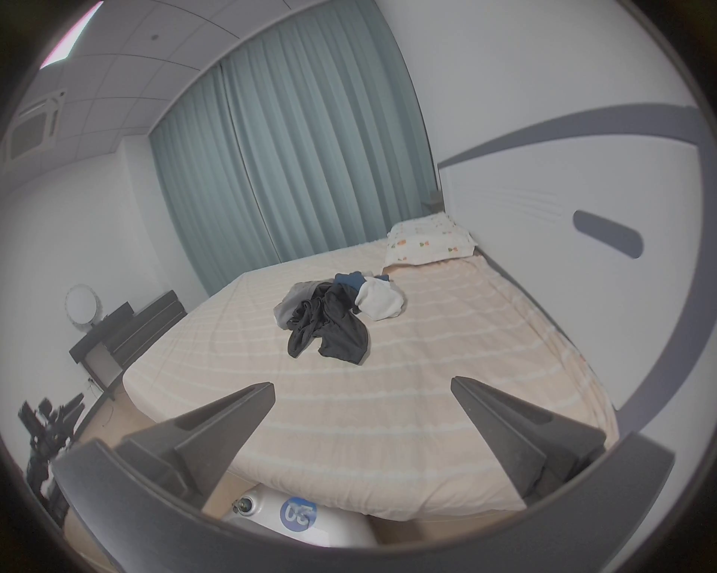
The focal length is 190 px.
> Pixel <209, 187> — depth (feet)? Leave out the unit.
5.7
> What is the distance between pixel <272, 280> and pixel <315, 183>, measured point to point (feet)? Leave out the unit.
3.2
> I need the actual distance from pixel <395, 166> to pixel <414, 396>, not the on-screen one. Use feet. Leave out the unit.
5.6
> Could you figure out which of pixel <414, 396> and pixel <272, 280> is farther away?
pixel <272, 280>
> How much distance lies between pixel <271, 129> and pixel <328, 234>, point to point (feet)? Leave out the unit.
3.8
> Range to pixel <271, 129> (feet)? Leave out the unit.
4.6
